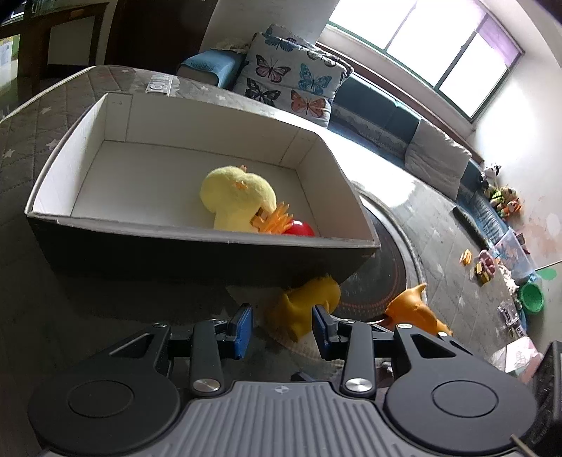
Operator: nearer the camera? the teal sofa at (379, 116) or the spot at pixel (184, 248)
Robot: Should be the spot at pixel (184, 248).
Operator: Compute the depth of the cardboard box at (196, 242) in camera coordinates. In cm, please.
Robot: The cardboard box at (196, 242) sits about 15.1 centimetres away.
